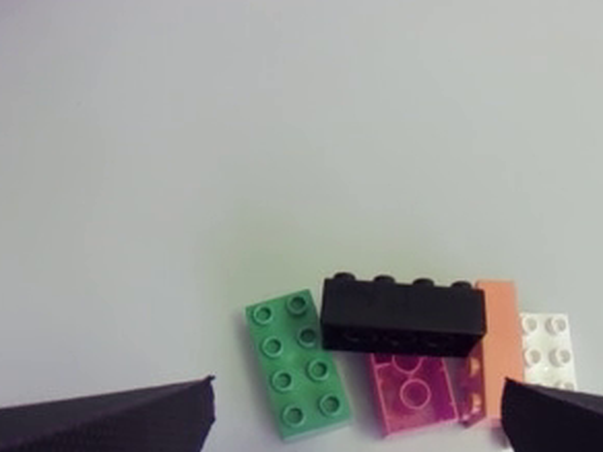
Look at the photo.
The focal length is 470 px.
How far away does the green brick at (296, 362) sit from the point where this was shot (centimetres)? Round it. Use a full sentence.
The green brick at (296, 362) sits 20 cm from the camera.
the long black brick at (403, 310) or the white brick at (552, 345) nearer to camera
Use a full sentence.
Of the white brick at (552, 345) and the long black brick at (403, 310), the one nearer the lens is the long black brick.
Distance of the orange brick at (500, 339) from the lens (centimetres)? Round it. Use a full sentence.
From where the picture was taken, the orange brick at (500, 339) is about 20 cm away.
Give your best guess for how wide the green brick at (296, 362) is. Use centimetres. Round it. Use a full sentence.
The breadth of the green brick at (296, 362) is about 3 cm.
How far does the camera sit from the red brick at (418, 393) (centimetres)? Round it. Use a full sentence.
The depth of the red brick at (418, 393) is 20 cm.
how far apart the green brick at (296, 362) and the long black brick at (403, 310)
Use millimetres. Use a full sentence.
Going straight from the green brick at (296, 362) to the long black brick at (403, 310) covers 57 mm.
